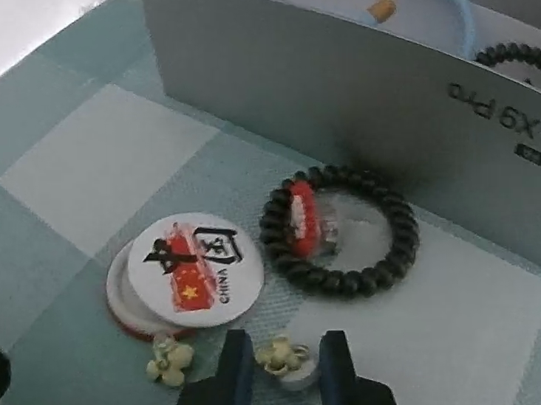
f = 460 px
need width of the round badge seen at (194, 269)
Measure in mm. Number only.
42

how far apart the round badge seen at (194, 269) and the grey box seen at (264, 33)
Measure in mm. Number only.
78

